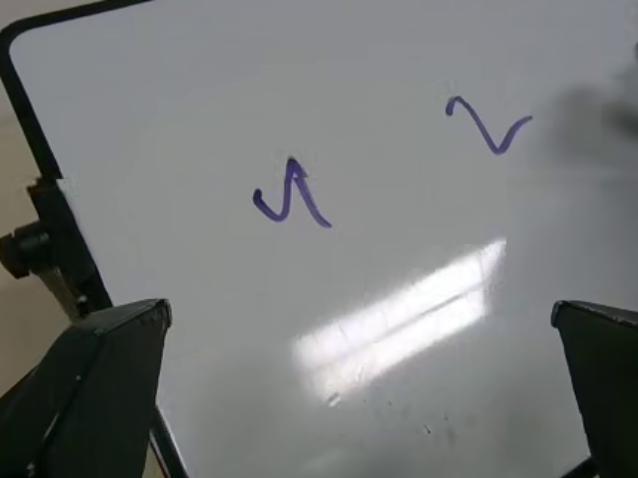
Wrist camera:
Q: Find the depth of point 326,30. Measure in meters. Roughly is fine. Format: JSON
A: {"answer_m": 0.21}
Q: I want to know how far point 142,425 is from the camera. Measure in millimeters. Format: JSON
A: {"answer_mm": 90}
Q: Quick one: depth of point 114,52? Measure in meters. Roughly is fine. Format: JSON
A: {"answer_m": 0.19}
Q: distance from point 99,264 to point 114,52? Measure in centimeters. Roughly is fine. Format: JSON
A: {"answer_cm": 7}
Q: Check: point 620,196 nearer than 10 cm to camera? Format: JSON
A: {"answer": false}
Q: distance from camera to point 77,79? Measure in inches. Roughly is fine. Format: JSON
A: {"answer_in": 7}
